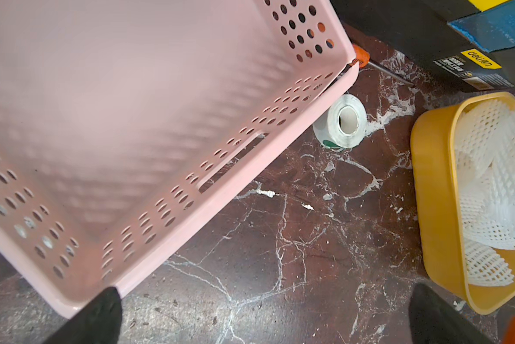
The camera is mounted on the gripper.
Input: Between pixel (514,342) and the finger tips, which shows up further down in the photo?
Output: pixel (514,342)
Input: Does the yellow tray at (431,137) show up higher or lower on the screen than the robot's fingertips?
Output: higher
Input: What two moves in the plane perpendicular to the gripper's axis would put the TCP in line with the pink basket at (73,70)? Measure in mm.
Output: left by 148 mm / up by 26 mm
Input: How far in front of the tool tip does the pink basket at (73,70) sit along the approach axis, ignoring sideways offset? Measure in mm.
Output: roughly 159 mm
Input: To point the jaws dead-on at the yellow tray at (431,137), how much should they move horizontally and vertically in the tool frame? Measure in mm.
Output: right by 201 mm / down by 75 mm
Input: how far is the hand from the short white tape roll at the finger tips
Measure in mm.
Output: roughly 230 mm
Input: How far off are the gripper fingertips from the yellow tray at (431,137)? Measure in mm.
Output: roughly 327 mm
